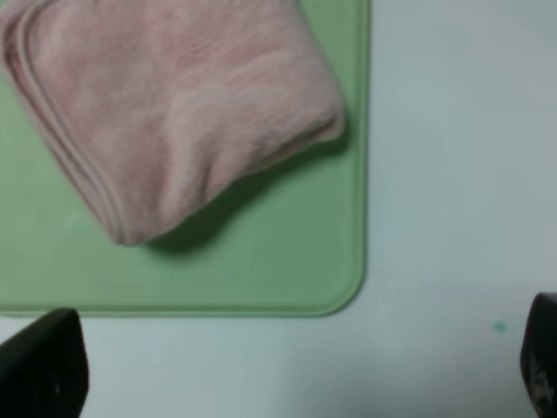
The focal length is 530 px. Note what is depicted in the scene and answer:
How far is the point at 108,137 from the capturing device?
31.6 cm

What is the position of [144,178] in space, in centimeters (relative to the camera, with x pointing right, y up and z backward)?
(-8.1, 2.0, -30.9)

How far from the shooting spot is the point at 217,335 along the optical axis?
35.6 centimetres

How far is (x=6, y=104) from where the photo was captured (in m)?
0.362

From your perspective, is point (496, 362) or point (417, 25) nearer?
point (496, 362)

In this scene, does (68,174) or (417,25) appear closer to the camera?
(68,174)

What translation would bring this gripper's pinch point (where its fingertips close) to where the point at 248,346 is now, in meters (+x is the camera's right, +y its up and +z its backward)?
(-0.027, -0.060, -0.233)

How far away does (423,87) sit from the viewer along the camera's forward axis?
0.381 metres

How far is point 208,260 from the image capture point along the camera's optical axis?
359mm

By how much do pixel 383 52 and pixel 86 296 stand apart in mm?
266

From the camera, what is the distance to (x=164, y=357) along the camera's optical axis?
0.353 metres

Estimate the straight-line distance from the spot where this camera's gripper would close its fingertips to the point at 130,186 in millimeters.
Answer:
210

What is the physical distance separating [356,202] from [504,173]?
10.9cm

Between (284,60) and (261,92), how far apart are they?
2.5 centimetres

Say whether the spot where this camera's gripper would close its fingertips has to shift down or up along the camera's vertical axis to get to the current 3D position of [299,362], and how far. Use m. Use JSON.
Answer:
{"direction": "down", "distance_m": 0.071}

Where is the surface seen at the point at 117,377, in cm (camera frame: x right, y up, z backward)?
(-3.3, -3.3, -10.6)

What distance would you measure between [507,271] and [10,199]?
1.126ft

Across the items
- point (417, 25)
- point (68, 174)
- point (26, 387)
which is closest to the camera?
point (26, 387)

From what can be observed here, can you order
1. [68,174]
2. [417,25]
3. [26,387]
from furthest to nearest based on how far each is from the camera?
[417,25] > [68,174] > [26,387]

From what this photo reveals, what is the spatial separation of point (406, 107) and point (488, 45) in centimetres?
7.6

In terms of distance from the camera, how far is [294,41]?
1.062 feet

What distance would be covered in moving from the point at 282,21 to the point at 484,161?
6.81 inches

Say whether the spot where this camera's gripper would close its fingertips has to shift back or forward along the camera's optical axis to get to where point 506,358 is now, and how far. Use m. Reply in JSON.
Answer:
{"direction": "back", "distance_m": 0.021}

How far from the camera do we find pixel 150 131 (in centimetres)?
31.7

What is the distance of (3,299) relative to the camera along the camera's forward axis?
13.73 inches

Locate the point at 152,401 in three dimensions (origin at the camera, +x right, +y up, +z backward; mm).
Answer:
(-86, -124, -350)
